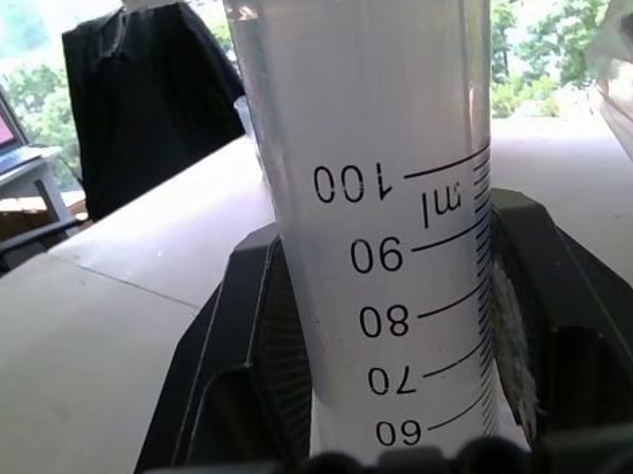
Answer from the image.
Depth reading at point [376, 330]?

3.2 in

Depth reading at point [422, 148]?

2.7 in

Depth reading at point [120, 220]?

24.4 in

